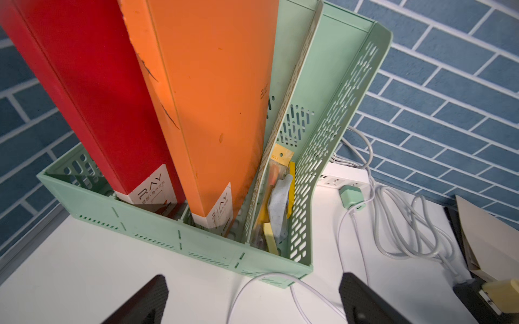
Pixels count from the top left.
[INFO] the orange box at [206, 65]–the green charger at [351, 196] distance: 37.4 centimetres.
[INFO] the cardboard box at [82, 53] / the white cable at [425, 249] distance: 59.6 centimetres.
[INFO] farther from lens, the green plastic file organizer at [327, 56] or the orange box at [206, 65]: The green plastic file organizer.
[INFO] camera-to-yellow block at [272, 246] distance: 28.8 centimetres.
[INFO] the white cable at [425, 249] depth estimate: 38.5 centimetres.
